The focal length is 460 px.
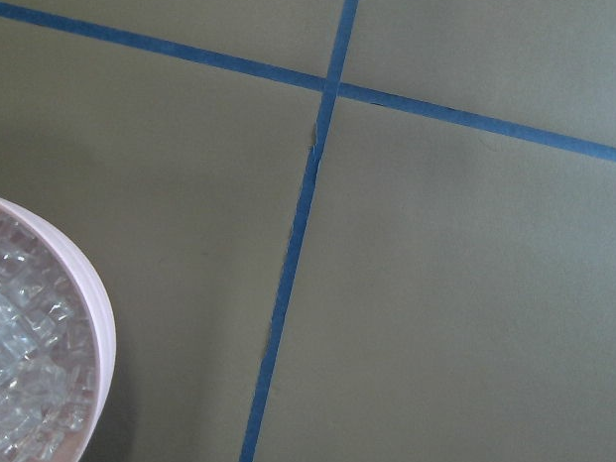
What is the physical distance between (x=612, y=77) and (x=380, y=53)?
17.5 centimetres

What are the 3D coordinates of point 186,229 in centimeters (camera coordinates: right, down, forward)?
(-8.9, -0.1, 33.7)

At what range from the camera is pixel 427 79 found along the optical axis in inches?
13.20

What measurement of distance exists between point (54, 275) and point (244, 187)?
135 millimetres

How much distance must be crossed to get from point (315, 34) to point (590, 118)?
0.214m

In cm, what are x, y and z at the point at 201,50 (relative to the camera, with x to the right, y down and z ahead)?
(-7.6, -13.0, 33.1)

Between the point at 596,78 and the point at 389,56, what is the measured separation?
15.7cm

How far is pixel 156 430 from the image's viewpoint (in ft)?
1.125

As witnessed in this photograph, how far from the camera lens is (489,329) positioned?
13.63 inches

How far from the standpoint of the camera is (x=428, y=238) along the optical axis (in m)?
0.341

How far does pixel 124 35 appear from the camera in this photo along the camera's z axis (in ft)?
1.079

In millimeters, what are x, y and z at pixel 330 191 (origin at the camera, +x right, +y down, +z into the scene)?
(17, -29, 338)

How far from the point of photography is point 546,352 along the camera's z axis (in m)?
0.348

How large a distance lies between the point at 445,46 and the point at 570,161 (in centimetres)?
12.7

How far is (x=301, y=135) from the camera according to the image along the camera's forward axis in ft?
1.100

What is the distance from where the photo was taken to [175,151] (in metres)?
0.334

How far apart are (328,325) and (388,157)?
5.23 inches

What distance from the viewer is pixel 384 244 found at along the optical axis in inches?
13.42
